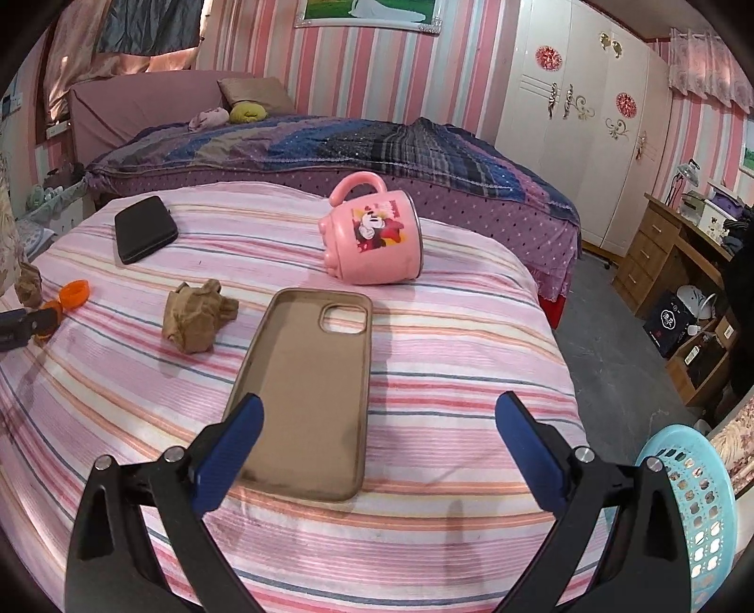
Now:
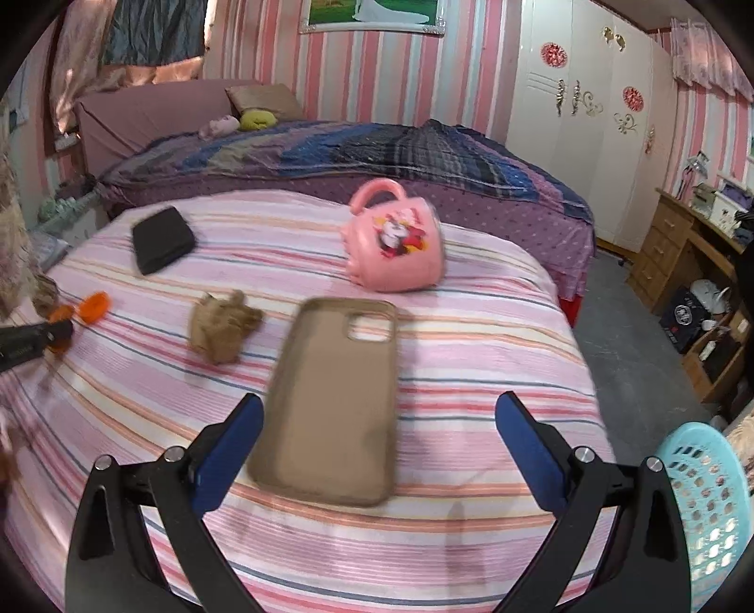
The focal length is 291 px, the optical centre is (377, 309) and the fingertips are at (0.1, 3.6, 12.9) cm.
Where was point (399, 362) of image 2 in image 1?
[372, 355]
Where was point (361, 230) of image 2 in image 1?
[339, 222]
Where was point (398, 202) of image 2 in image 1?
[377, 195]
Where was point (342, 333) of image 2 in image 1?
[316, 325]
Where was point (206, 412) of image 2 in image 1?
[178, 401]
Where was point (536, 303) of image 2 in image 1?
[517, 300]
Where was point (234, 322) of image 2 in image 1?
[207, 311]
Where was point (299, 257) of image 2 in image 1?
[277, 249]
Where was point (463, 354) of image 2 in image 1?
[438, 349]
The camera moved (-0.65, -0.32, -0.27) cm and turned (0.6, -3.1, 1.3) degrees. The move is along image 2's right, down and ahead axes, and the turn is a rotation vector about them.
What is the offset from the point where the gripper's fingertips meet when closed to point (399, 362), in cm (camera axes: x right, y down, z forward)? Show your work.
In image 1: (372, 355)
Lens distortion: small
With the camera's turn undone = (372, 355) rotated by (-0.6, 3.1, -1.3) degrees = (389, 358)
Shift in x = 389 - 399 = -10 px
Pixels from centre = 389 - 377 = 12 px
Depth = (focal length × move right - pixels from centre × move ahead) / shift = (291 × (-0.65) - 12 × (-0.27)) / (-10) = (-189.15 - (-3.24)) / (-10) = -185.91 / (-10) = 18.6 cm
Right of the camera = (x - centre x) × depth / focal length = (399 - 377) × 18.6 / 291 = 1.4 cm
Down from the camera = (y - centre y) × depth / focal length = (362 - 309) × 18.6 / 291 = 3.4 cm
Offset = (right, down, depth) - fingertips = (1.4, 3.4, 18.6) - (0.1, 3.6, 12.9) = (1.3, -0.2, 5.7) cm
Between the fingers? no
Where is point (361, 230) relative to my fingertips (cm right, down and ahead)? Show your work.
In image 1: (339, 222)
Lens distortion: small
With the camera's turn undone = (339, 222) rotated by (-0.6, 3.1, -1.3) degrees = (353, 226)
Shift in x = 353 - 361 = -8 px, too small to triangulate
Estimated depth ≈ 21.8 cm
Right of the camera ≈ -1.3 cm
Down from the camera ≈ -6.1 cm
Offset = (right, down, depth) - fingertips = (-1.3, -6.1, 21.8) - (0.1, 3.6, 12.9) = (-1.4, -9.7, 8.9) cm
Between the fingers? no
